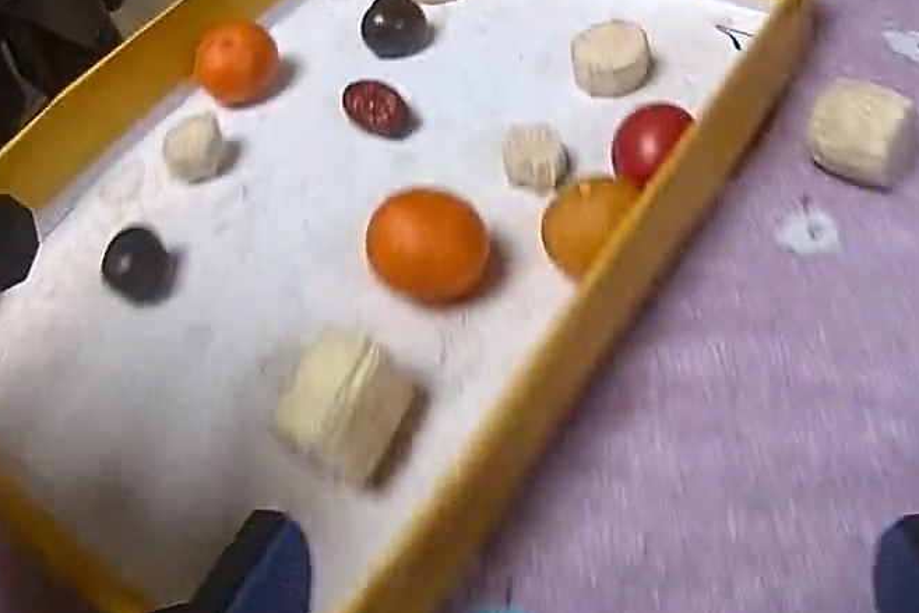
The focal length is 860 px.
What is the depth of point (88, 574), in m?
0.17
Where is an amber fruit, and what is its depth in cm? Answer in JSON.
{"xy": [423, 238], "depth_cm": 23.3}
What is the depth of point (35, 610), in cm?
19.6
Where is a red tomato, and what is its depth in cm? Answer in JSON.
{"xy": [648, 130], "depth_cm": 25.8}
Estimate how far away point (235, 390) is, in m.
0.24
